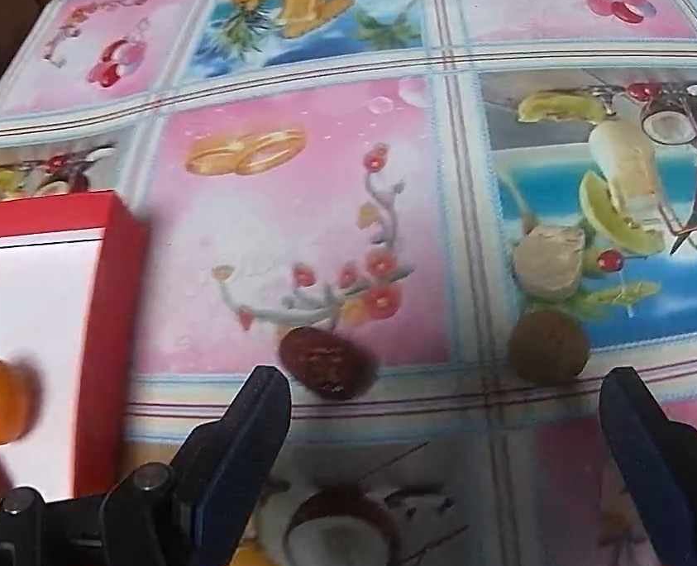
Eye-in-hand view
whats closer to the camera the point at (x=440, y=340) or the point at (x=385, y=153) point at (x=440, y=340)
Find the difference in distance from the camera, the point at (x=418, y=66) versus the point at (x=170, y=311). Report lengths in centimetres. Round it. Just the number. 3
Tell me how far into the scene the point at (x=50, y=483) sits, measured from the camera. Report lengths in centimetres. Round it. Just the number. 15
Let me know the depth of the point at (x=219, y=11). Report lengths in centimetres. Round it. Just the number. 27
What distance separates the point at (x=392, y=478) from the camera? Report lengths in centimetres. Round it. Just the number. 14
Measure how far the point at (x=50, y=483) and the point at (x=219, y=11) are from each other. Report lengths in centimetres. Round it. Just the number. 26
How far would I have to move to get from the point at (x=418, y=66) to the point at (x=385, y=153) in a straight line? Report lengths in centimetres. Round it. Just the number. 5
